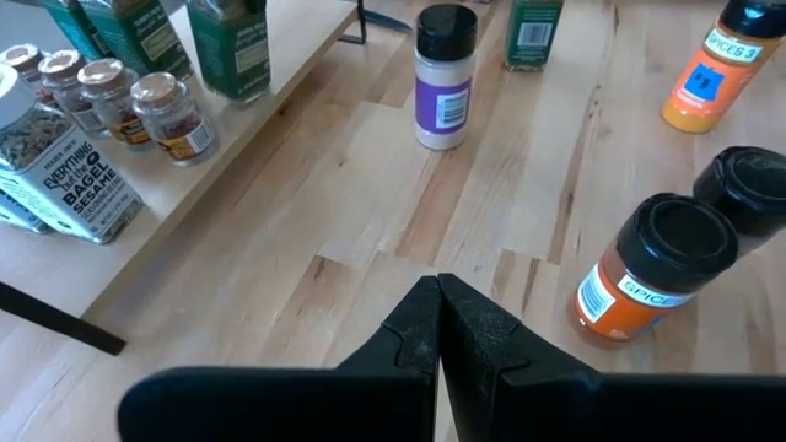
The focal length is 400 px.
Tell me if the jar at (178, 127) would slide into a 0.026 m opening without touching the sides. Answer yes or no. No.
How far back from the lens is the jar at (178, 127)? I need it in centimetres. Approximately 28.1 cm.
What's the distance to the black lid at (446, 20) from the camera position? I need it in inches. About 11.2 in.
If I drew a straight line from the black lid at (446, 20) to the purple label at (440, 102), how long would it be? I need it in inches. ~2.4 in
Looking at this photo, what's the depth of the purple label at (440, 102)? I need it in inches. The camera is 12.7 in from the purple label at (440, 102).
